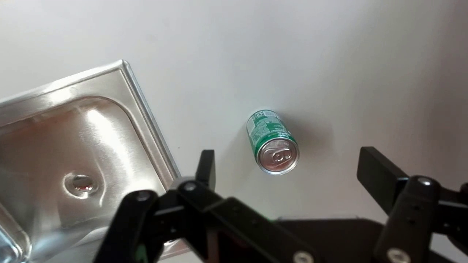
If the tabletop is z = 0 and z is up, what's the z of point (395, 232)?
approximately 33.5 cm
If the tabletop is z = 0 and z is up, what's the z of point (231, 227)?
approximately 32.6 cm
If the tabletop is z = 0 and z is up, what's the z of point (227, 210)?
approximately 31.7 cm
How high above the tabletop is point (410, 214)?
approximately 32.7 cm
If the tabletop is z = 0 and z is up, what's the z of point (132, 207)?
approximately 30.6 cm
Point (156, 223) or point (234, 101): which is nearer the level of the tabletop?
point (234, 101)
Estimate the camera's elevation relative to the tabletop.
approximately 38.9 cm
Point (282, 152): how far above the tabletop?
approximately 10.1 cm
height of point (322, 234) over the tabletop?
approximately 32.6 cm
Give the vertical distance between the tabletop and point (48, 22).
approximately 0.0 cm
